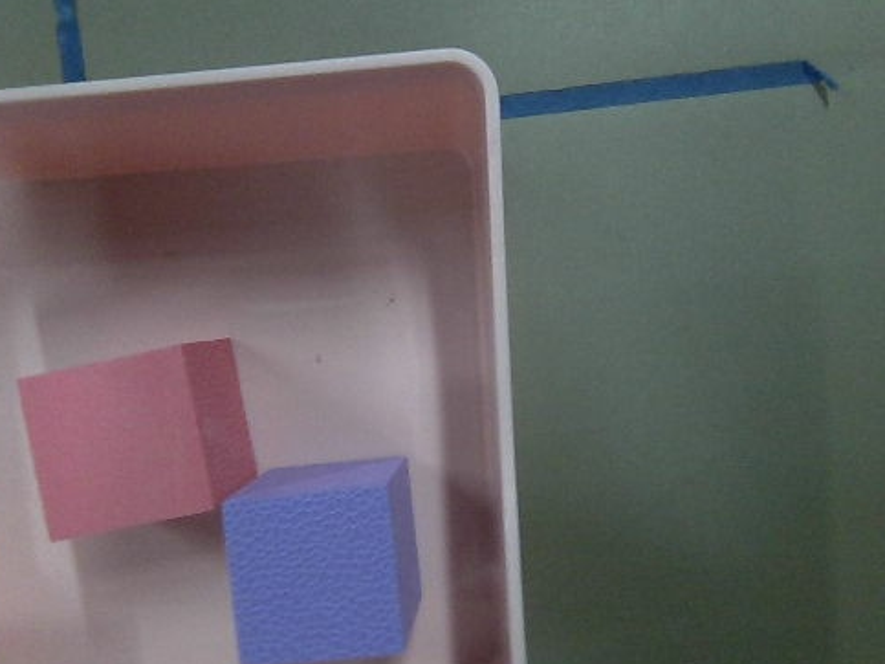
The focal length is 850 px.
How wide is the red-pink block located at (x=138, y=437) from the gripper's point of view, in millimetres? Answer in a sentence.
The width across the red-pink block located at (x=138, y=437) works out to 81 mm.
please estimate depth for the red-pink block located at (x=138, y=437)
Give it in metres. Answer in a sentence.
The estimated depth of the red-pink block located at (x=138, y=437) from the camera is 0.305 m.
